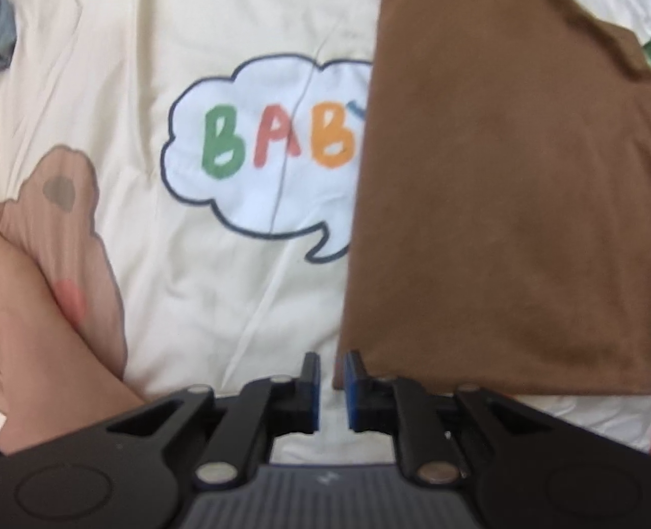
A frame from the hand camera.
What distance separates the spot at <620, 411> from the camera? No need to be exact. The range from the camera to the spot at <620, 411> is 24 centimeters.
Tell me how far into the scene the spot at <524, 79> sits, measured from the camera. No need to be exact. Along the camera's viewing axis, the spot at <524, 79> is 23 centimeters out.
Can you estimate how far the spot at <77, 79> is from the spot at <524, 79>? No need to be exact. As the crow flies, the spot at <524, 79> to the spot at <77, 79> is 34 centimeters.
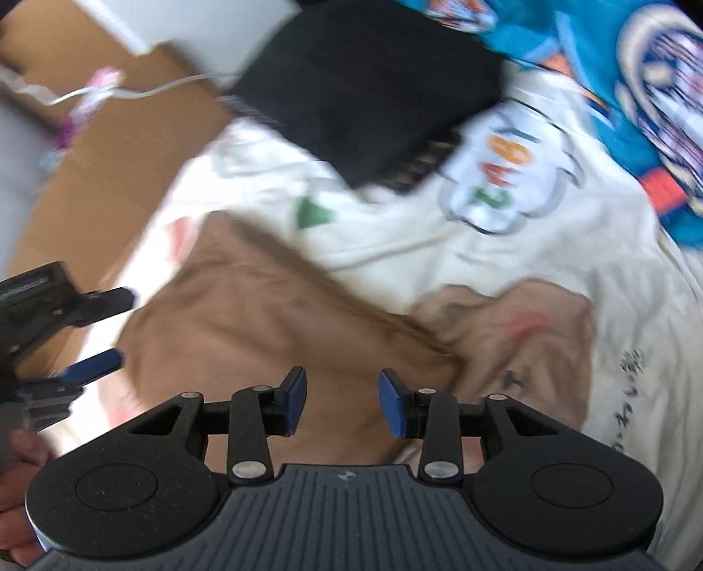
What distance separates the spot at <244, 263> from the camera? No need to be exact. The range from the camera to the spot at <244, 263> is 33 centimeters.
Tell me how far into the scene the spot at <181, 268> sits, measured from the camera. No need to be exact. Along the camera's viewing axis, the spot at <181, 268> is 36 centimeters out.
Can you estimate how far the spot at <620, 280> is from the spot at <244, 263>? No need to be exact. As the crow flies, the spot at <244, 263> to the spot at <620, 280> is 36 centimeters.
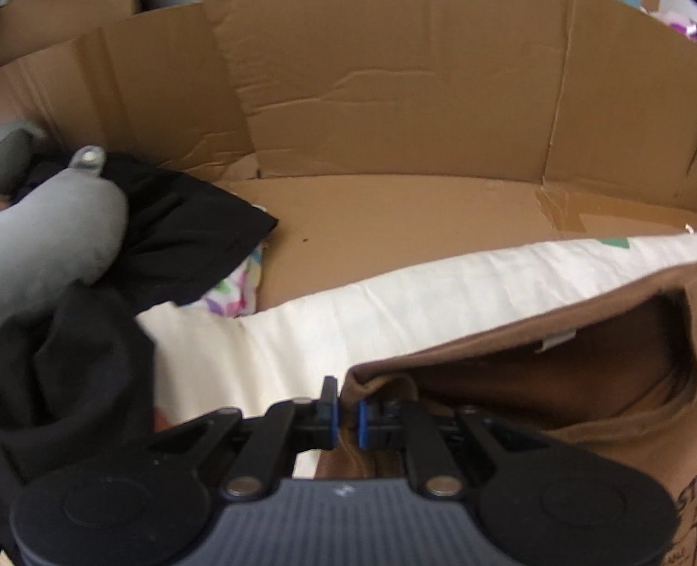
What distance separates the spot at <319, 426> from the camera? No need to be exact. The range from the camera to the spot at <319, 426> is 10 centimeters.
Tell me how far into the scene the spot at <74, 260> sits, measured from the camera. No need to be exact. Along the camera's viewing axis, the spot at <74, 260> is 16 centimeters out.
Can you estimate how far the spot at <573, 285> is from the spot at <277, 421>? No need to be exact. As the crow flies, the spot at <277, 421> to the spot at <573, 285> is 23 centimeters.
